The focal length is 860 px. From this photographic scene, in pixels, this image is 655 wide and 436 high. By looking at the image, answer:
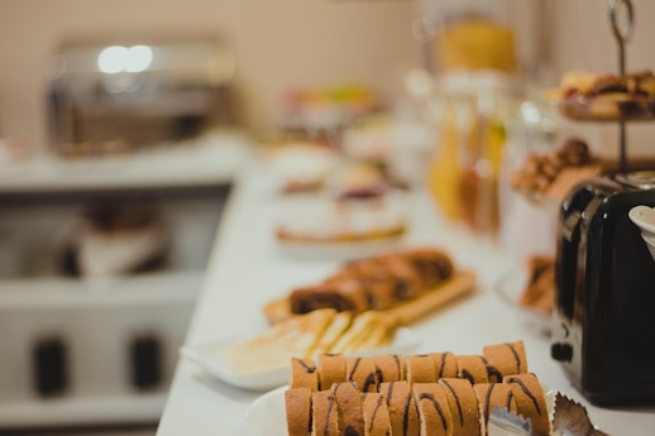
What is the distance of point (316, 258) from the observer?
5.97 feet

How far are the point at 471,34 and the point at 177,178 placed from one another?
1.45 m

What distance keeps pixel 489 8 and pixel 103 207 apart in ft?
5.98

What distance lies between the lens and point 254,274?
1.71m

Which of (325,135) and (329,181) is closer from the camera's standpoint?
(329,181)

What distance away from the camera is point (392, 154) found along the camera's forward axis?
3.12 m

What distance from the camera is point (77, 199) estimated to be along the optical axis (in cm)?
391

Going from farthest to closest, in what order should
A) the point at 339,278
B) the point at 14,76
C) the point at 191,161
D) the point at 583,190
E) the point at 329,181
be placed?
1. the point at 14,76
2. the point at 191,161
3. the point at 329,181
4. the point at 339,278
5. the point at 583,190

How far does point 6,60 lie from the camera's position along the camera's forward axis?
4235 millimetres

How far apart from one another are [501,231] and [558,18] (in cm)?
68

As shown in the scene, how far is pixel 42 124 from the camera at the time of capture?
431cm

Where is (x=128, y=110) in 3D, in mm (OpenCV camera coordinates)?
(-854, -461, 3735)

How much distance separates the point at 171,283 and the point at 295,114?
39.8 inches

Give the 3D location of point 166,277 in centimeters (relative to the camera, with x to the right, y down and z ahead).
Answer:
(-61, 23, 328)

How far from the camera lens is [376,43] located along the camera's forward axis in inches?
170

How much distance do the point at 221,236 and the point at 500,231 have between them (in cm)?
67

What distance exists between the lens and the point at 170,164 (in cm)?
340

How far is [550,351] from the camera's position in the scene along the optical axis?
44.3 inches

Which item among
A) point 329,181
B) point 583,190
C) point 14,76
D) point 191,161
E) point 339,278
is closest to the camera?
point 583,190

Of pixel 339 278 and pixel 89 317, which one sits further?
pixel 89 317

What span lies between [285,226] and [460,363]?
0.99m

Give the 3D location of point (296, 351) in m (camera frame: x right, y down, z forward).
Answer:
(-0.04, 0.17, 1.12)

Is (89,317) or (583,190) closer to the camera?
(583,190)
